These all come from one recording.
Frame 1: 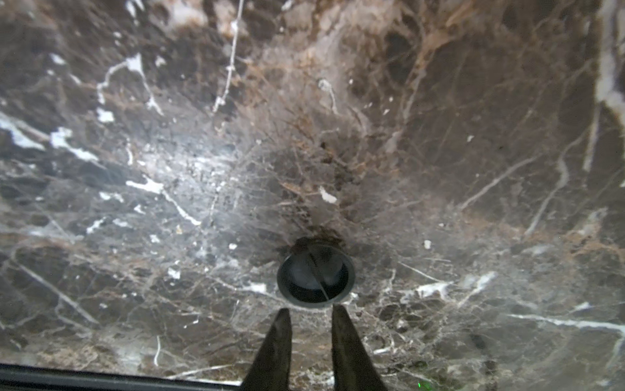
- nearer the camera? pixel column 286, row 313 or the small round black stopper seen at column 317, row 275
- Pixel column 286, row 313.
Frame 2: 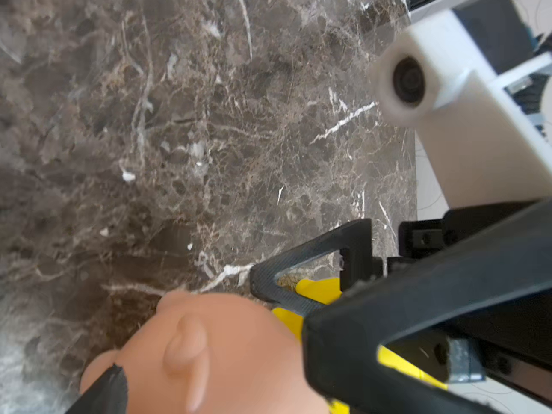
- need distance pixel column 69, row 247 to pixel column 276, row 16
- About 237 mm.
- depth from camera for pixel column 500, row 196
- About 130 mm.
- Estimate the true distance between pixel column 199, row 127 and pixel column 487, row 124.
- About 149 mm.
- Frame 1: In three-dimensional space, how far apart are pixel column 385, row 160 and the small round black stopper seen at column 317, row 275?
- About 61 mm.
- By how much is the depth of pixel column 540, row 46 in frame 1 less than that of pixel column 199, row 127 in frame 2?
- 113 mm.
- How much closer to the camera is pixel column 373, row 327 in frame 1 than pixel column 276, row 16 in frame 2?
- 123 mm.
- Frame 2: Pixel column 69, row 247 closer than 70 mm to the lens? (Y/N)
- N.
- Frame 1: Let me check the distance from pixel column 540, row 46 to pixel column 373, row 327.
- About 143 mm.
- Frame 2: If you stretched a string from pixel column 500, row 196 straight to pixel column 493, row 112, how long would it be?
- About 32 mm.
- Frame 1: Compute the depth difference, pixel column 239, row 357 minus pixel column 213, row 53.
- About 66 mm.
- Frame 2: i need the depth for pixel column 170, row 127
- About 172 mm.
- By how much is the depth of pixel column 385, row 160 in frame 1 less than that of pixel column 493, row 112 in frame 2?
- 30 mm.
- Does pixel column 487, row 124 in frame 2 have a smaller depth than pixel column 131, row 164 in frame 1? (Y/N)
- N.
